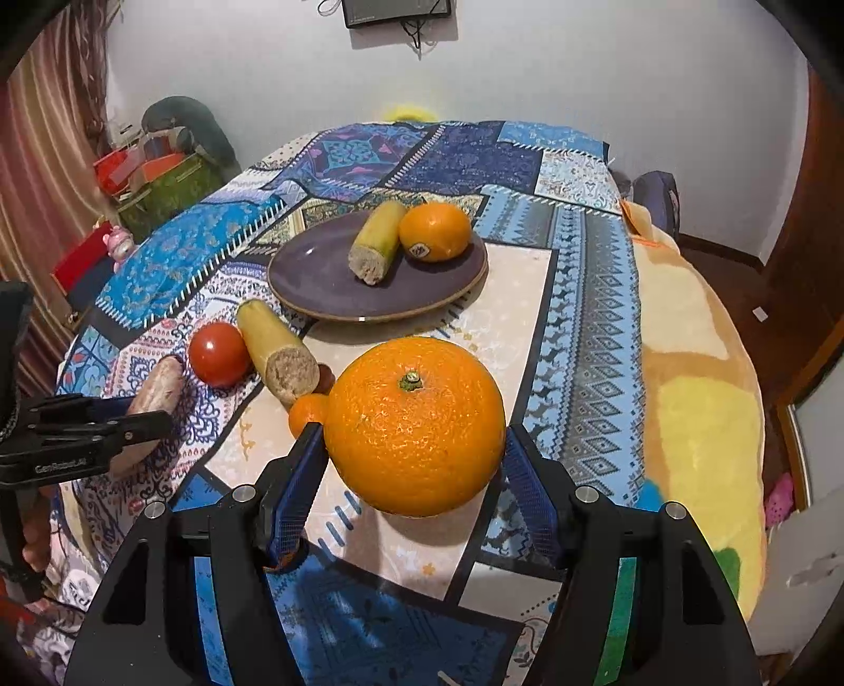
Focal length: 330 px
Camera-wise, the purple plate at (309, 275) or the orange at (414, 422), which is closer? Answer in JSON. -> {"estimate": "orange"}
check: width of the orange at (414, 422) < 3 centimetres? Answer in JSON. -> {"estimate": false}
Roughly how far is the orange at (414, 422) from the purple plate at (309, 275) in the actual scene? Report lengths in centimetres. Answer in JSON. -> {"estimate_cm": 22.3}
